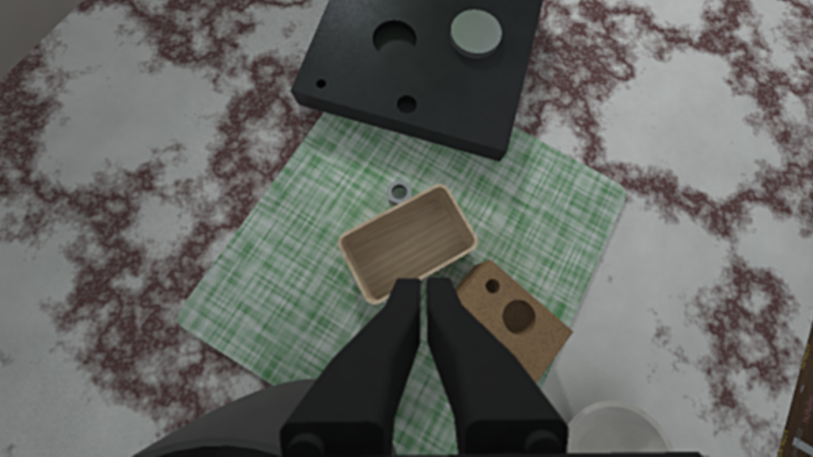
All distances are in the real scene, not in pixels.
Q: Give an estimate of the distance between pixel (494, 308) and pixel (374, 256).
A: 105 mm
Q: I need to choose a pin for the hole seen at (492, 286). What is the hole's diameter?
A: 9 mm
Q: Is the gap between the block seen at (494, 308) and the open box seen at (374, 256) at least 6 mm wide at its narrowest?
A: Yes
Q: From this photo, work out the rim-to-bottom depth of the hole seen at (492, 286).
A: 12 mm
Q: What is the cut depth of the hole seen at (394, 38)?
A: 8 mm
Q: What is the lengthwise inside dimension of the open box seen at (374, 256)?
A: 85 mm
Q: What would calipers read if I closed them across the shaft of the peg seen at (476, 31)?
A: 44 mm
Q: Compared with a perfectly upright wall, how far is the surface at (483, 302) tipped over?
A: 90 deg
